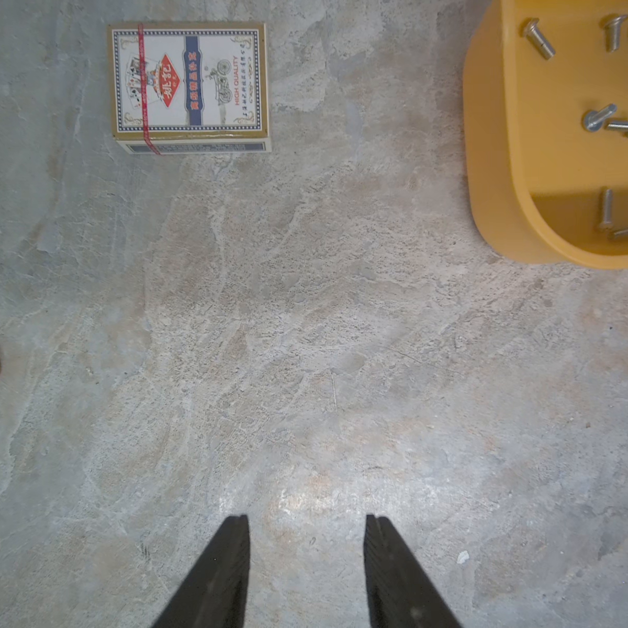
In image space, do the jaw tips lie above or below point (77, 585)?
Above

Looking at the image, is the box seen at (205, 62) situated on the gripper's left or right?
left

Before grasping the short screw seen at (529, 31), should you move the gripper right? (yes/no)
Yes

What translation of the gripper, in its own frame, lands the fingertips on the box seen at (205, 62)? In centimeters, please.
left by 5.7 / up by 12.4 / forward by 17.3

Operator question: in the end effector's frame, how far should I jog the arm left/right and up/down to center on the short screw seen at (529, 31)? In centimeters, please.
right by 13.1 / up by 14.2

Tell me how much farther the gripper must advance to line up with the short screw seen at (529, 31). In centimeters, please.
19.9

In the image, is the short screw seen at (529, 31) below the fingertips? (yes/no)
No

